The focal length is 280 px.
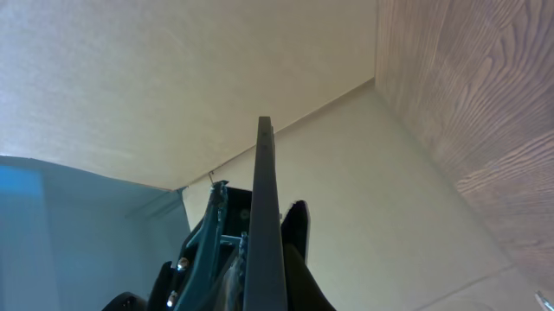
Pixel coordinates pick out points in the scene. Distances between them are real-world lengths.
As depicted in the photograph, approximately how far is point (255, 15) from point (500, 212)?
65.1cm

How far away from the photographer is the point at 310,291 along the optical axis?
0.207 feet

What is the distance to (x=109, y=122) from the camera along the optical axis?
1.754 feet

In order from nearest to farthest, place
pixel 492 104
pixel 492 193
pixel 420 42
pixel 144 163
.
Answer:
pixel 492 104 < pixel 420 42 < pixel 492 193 < pixel 144 163

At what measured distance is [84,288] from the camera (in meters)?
1.165

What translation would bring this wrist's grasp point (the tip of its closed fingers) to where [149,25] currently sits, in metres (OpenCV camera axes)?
(-0.183, -0.223, 0.313)

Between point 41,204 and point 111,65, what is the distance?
3.635 feet

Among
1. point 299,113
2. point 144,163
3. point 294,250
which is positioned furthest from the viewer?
point 299,113

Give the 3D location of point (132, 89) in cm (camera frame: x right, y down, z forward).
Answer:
(-25.2, -11.5, 49.4)

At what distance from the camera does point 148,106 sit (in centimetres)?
54.7

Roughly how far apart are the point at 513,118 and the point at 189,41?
0.514 m

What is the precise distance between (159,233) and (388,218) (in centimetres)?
112.5

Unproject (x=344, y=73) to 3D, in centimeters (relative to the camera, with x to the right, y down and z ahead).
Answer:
(19.2, -21.9, 76.4)

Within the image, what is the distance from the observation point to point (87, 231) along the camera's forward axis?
49.07 inches

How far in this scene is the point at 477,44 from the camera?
391 millimetres

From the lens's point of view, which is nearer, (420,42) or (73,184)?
(420,42)

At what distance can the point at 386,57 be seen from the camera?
69.3 centimetres

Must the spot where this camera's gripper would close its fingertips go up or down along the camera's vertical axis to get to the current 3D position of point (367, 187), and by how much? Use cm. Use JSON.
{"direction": "down", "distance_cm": 6.3}

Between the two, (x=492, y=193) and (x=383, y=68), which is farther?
(x=383, y=68)

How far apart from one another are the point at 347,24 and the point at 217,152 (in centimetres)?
48.2

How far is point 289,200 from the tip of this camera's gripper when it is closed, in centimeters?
80.7

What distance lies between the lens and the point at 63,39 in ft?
1.216

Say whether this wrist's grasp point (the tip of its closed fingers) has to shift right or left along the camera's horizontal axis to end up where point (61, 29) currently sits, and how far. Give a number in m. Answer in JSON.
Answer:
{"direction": "left", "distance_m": 0.276}

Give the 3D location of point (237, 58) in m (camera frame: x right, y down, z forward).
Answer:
(-0.071, -0.186, 0.543)

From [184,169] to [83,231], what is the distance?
77.5 cm

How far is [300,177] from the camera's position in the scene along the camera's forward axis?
0.891m

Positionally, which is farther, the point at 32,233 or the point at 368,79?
the point at 32,233
